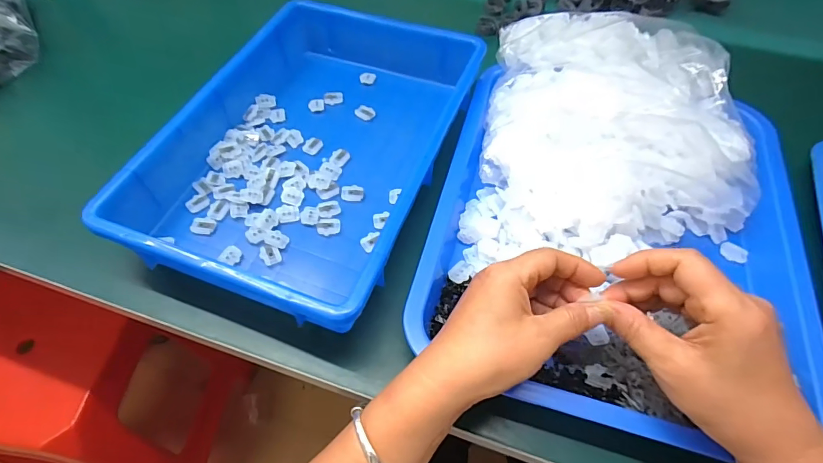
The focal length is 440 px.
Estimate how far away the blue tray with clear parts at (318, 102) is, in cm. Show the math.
Endpoints: (341, 7), (214, 285)
Actual size ≈ 31.1 cm
Apparent size = √((341 − 214)² + (285 − 7)²) = 306 px
Distance from the camera = focal length × actual size ÷ apparent size = 440 × 31.1 ÷ 306 = 44.7 cm
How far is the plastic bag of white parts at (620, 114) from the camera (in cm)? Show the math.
Endpoints: (482, 155), (754, 155)
Actual size ≈ 28.0 cm
Apparent size = 754 − 482 = 272 px
Distance from the camera = focal length × actual size ÷ apparent size = 440 × 28.0 ÷ 272 = 45.3 cm
